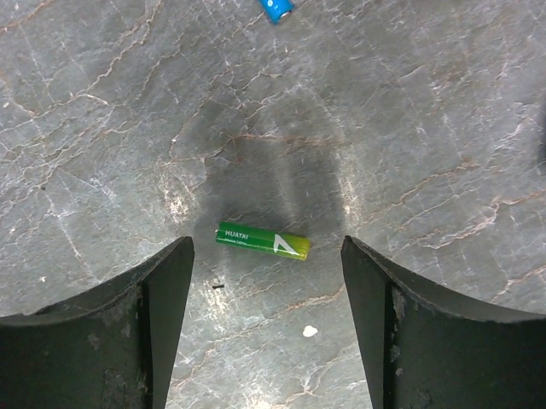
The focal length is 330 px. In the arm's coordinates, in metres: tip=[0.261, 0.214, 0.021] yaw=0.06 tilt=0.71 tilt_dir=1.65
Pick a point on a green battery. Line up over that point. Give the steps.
Green battery: at (291, 246)
Going straight down, the gripper lands at: (266, 244)
Offset right in the image: about 0.011 m
Offset up in the image: about -0.002 m
Image right, in the arm's axes = (cos(yaw), sin(yaw)) = (cos(0.06), sin(0.06)) = (0.998, 0.060)
Image up, in the arm's axes = (-sin(yaw), cos(yaw)) = (-0.060, 0.998)
Move = offset right * image right + offset up * image up = 0.011 * (0.998, 0.060) + (-0.002) * (-0.060, 0.998) = (0.011, -0.001) m
New position = tip + move = (0.261, 0.214) + (0.011, -0.001) = (0.272, 0.213) m
Distance to move = sqrt(0.011^2 + (-0.001)^2) = 0.011 m
Lined up before the move (within 0.02 m)? 0.011 < 0.02, so yes
